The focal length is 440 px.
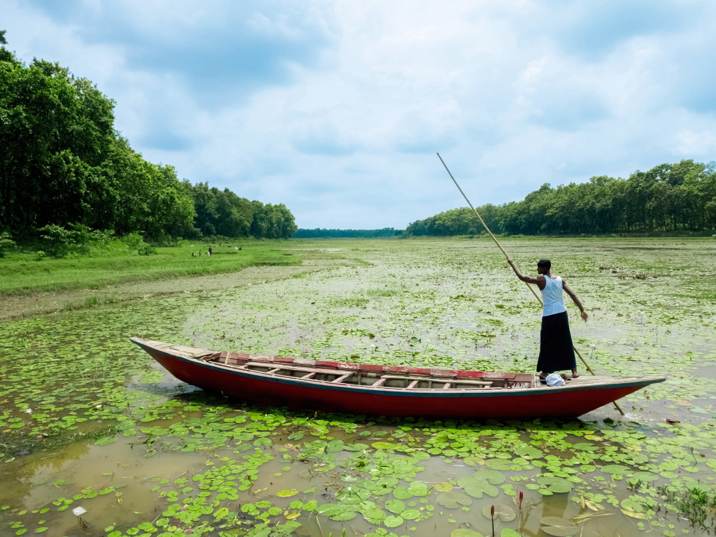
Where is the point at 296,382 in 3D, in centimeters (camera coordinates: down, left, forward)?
(168, 90, 645)

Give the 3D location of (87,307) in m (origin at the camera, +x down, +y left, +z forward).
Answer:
(1.44, 9.91, 16.04)

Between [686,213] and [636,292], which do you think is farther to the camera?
[686,213]

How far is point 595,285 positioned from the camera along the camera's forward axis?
1993cm

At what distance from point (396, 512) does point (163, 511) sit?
2.34 meters

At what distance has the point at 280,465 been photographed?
5236mm

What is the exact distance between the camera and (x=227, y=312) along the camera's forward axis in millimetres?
15076

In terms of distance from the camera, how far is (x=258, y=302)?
17304mm

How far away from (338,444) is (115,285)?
18978 mm

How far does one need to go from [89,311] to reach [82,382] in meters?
8.38

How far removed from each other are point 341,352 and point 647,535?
674 cm

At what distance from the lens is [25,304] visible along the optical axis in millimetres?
15865

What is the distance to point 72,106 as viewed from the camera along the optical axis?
2971cm

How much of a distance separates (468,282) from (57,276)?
65.5 feet

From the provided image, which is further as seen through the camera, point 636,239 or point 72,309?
point 636,239

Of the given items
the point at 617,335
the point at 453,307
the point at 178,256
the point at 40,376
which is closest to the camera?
the point at 40,376

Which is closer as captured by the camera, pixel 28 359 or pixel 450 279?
pixel 28 359

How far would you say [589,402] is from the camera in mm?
5787

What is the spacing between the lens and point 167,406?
7.20 meters

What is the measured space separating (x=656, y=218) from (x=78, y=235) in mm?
80797

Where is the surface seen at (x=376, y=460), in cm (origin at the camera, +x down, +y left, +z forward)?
(232, -23, 530)

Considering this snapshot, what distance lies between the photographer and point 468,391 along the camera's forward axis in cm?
580

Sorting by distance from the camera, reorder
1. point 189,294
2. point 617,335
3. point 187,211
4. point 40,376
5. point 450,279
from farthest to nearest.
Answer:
point 187,211 > point 450,279 > point 189,294 > point 617,335 > point 40,376
